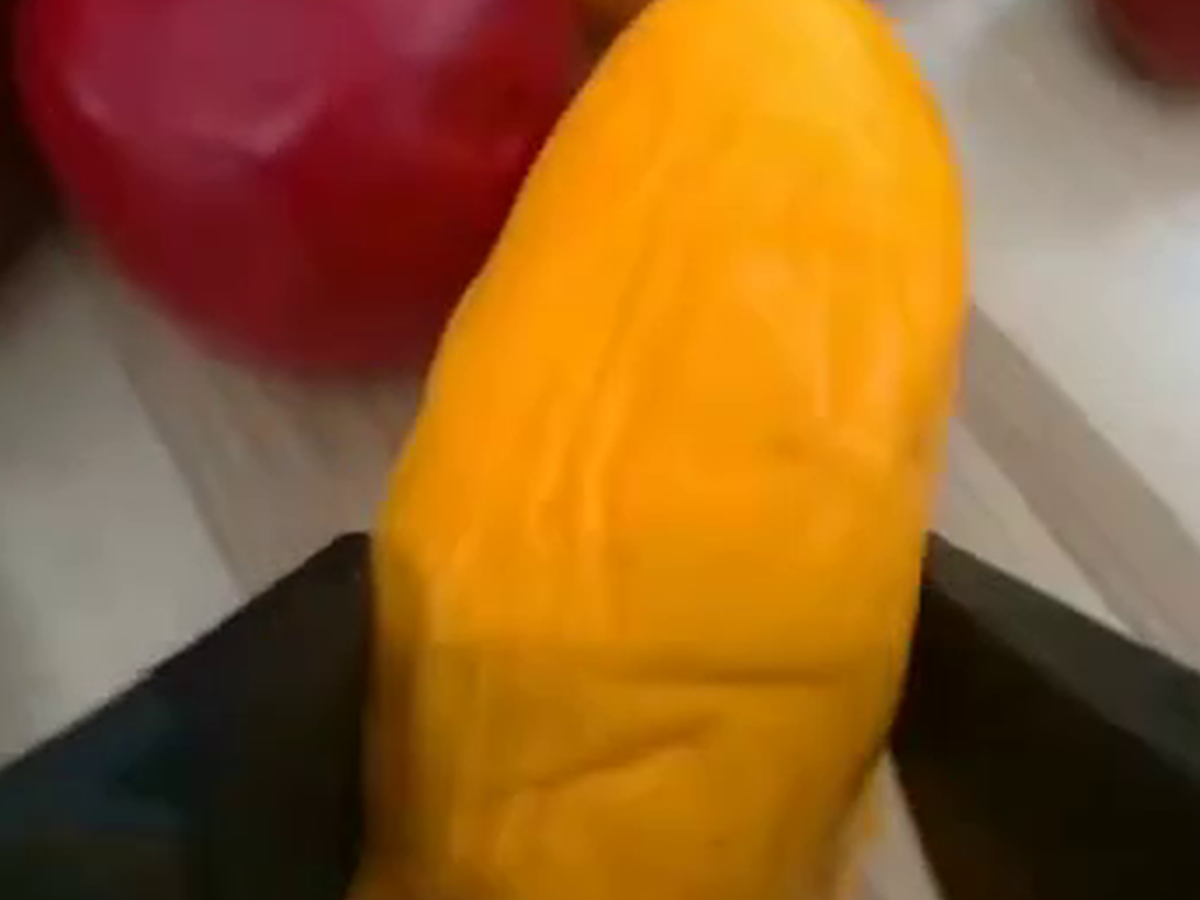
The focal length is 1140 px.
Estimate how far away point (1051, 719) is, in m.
0.074
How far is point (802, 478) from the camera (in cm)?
8.8
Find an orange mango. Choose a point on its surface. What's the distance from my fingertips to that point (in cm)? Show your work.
Where the fingertips would meet: at (640, 583), depth ≈ 11.0 cm
Orange mango: at (676, 478), depth ≈ 8.8 cm
Ahead = object depth - fingertip depth = 8.8 - 11.0 = -2.2 cm
Right of the fingertips ≈ 0.1 cm
Down from the fingertips ≈ -1.2 cm
Distance = √(ahead² + right² + down²) = √((-2.2)² + 0.1² + (-1.2)²) = 2.5 cm
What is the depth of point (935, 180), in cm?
10.3
